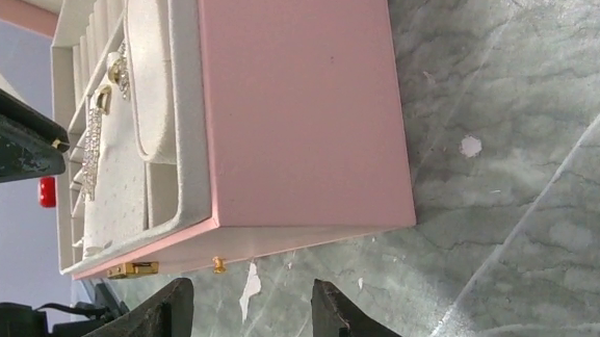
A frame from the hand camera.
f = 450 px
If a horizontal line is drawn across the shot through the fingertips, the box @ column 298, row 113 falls above it.
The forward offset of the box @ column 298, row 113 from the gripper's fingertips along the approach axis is 0.03 m.
